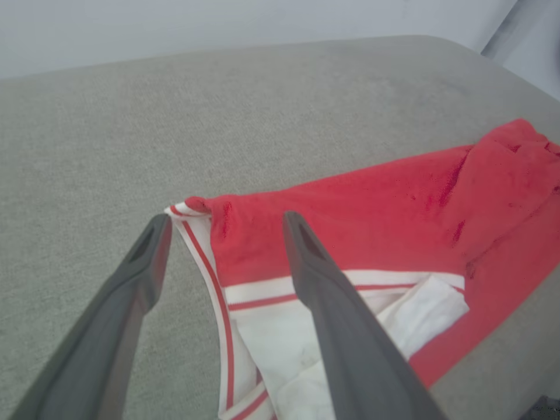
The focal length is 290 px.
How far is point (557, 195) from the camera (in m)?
0.27
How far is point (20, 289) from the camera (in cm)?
17.7
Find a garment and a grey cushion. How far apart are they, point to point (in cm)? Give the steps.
Garment: pixel (447, 226), depth ≈ 23.6 cm
Grey cushion: pixel (27, 167), depth ≈ 24.0 cm
Offset across the image ≈ 35.9 cm
Depth offset = 24.0 − 23.6 = 0.4 cm
Straight-line distance = √(offset across the image² + depth offset²) = √(35.9² + 0.4²) = 35.9 cm
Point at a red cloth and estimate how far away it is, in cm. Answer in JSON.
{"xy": [478, 212], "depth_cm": 24.6}
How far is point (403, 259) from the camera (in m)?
0.21
